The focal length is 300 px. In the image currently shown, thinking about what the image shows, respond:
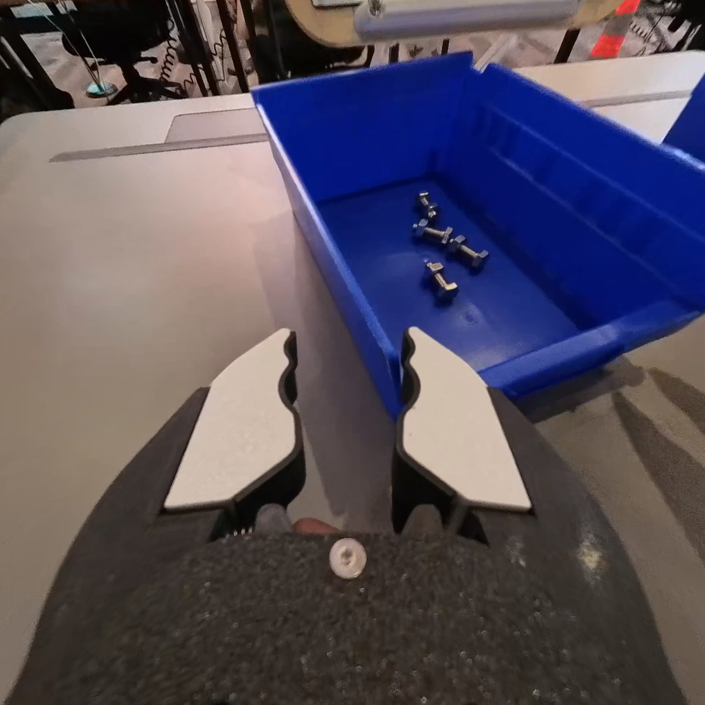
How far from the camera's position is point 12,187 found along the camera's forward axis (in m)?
0.368

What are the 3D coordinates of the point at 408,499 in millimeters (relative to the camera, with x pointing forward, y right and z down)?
(76, 14, 38)

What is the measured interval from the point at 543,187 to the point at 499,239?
52 mm

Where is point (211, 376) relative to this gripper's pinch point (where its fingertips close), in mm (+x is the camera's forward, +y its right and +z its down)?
(77, -104, 28)

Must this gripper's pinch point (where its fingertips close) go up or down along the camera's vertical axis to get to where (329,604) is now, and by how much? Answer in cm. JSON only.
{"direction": "down", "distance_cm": 4.7}

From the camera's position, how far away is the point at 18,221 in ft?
1.084

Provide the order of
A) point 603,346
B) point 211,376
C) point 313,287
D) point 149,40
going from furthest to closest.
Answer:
point 149,40 → point 313,287 → point 211,376 → point 603,346

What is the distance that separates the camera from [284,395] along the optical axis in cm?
9.0

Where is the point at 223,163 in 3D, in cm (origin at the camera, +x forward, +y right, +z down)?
(38.5, -16.8, -24.7)

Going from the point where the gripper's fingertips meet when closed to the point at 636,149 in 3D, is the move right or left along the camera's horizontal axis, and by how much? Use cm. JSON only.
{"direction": "right", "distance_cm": 18.1}

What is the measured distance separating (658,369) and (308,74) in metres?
1.928

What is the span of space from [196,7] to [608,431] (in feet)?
9.882

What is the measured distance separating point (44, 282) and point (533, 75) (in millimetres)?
765

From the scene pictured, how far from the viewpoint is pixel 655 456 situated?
0.595 feet

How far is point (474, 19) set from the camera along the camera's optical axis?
0.268 metres

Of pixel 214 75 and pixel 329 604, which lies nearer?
pixel 329 604

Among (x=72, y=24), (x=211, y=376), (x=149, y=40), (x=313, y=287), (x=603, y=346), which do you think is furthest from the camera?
(x=149, y=40)

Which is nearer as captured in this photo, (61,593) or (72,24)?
(61,593)

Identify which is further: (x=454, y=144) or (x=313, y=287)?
(x=454, y=144)

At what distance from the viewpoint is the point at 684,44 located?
199.1 centimetres

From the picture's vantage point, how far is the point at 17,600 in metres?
0.154

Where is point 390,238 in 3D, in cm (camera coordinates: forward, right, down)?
(29.3, 3.8, -11.3)

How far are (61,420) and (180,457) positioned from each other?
21.2cm

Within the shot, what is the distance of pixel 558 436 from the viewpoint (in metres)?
0.190

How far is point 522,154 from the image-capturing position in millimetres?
257

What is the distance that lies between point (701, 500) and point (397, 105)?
375 millimetres

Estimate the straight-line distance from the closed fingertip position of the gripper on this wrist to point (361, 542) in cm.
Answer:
10.2
